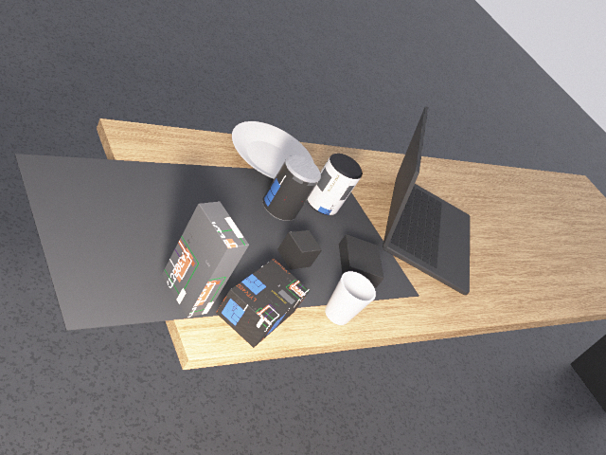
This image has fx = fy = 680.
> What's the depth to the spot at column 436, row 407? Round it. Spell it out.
seven feet
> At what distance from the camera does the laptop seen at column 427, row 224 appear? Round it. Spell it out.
five feet
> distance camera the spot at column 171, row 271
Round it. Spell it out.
three feet
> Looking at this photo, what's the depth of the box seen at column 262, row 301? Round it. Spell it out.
three feet
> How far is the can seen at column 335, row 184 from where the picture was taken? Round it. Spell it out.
four feet
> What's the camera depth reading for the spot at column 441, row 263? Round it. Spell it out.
five feet
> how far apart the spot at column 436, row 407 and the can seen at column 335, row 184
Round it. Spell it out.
four feet
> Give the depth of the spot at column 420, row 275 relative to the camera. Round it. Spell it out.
five feet
